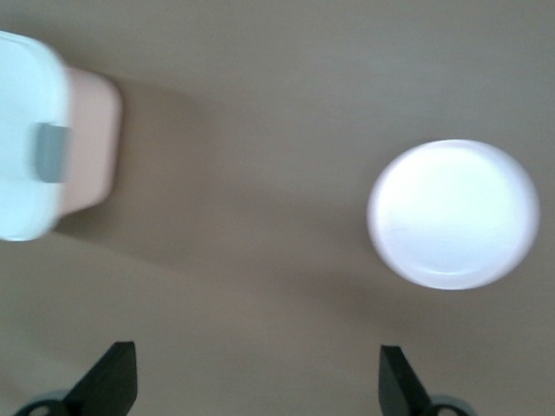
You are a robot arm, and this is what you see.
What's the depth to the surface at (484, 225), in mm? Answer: Approx. 499 mm.
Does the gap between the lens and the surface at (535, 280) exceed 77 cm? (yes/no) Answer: No.
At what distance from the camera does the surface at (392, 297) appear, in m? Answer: Approx. 0.546 m.
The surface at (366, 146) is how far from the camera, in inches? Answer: Approx. 20.7 in.
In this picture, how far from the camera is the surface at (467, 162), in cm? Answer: Approx. 49.0 cm.
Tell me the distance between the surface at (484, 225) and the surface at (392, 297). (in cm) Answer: Approx. 14.8 cm.
